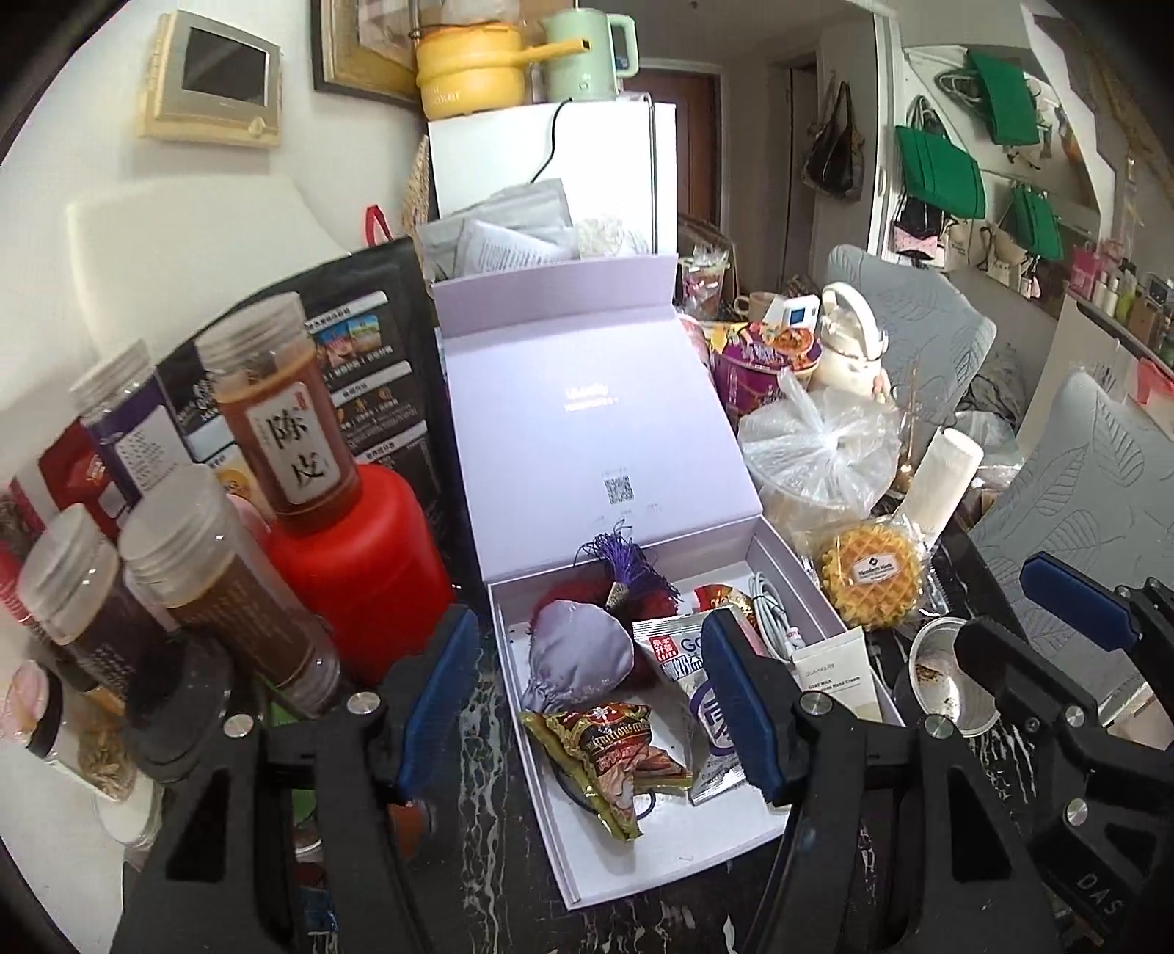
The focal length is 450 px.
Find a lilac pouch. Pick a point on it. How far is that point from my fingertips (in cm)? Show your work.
Where the fingertips would meet: at (583, 613), depth ≈ 13.1 cm
Lilac pouch: at (580, 650), depth ≈ 25.0 cm
Ahead = object depth - fingertip depth = 25.0 - 13.1 = 11.9 cm
Right of the fingertips ≈ -0.2 cm
Down from the fingertips ≈ 5.4 cm
Total distance = √(ahead² + right² + down²) = √(11.9² + (-0.2)² + 5.4²) = 13.1 cm
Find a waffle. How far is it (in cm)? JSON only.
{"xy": [870, 571], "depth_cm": 30.3}
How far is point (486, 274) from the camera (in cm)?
34.0
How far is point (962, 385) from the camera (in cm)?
47.3
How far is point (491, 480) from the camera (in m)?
0.33
